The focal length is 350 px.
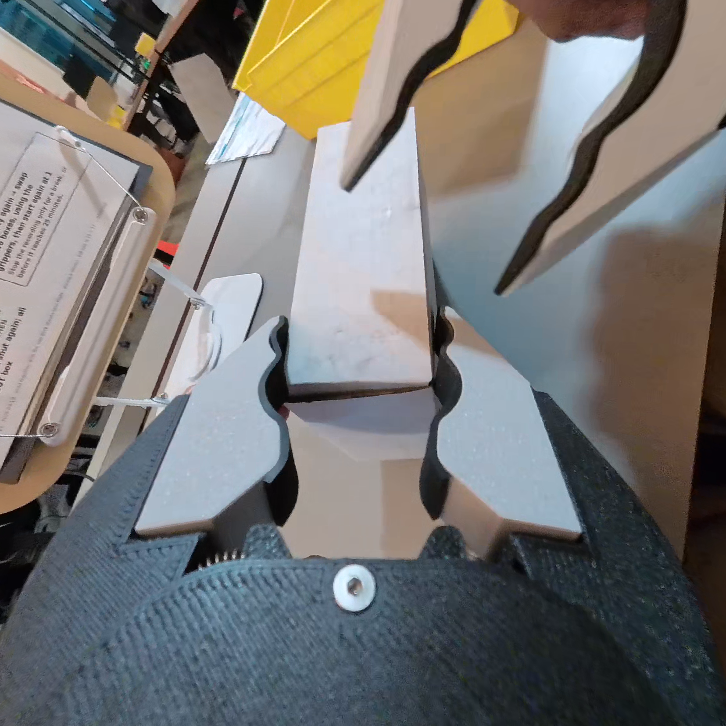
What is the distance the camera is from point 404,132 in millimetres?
158

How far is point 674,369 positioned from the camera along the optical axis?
0.16 m

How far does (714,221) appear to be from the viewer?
160mm

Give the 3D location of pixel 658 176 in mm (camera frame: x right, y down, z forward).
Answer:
(80, -51, 94)

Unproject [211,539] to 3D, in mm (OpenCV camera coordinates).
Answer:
(-27, 30, 63)

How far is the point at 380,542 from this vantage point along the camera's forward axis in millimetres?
225

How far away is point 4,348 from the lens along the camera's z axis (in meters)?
0.27

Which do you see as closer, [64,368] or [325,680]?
[325,680]

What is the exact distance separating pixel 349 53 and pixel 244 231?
0.854ft

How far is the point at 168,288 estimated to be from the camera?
641 mm

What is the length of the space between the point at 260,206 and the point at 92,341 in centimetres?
29.5

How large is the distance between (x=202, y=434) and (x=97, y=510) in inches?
0.87

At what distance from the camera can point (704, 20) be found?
7.6 centimetres

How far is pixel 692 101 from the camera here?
8.3cm

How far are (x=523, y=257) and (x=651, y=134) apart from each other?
0.04m

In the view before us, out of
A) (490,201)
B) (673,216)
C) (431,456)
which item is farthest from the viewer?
(490,201)

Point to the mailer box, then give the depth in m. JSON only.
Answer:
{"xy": [364, 273], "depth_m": 0.131}

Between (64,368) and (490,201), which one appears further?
(64,368)
